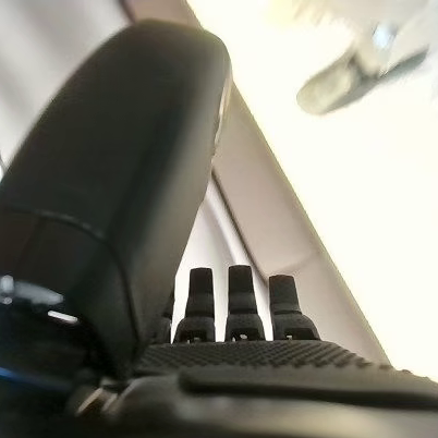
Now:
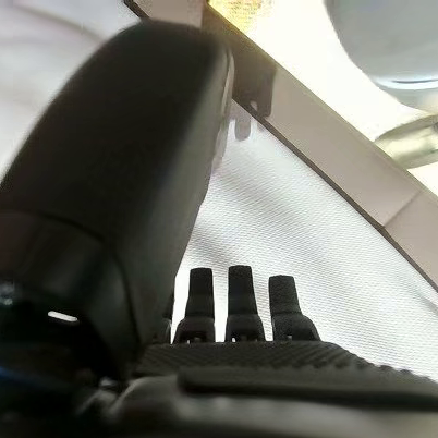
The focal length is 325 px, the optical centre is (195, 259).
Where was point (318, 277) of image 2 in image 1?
hidden
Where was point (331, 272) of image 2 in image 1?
hidden
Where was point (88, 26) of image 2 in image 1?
out of view
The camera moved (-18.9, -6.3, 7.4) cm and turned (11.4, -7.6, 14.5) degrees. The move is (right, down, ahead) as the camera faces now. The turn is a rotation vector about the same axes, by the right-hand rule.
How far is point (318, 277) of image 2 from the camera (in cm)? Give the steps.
Match in image 1: hidden, so can't triangulate
Depth ~ 33.8 cm
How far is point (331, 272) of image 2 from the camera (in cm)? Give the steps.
Match in image 1: hidden, so can't triangulate
Depth ~ 34.4 cm
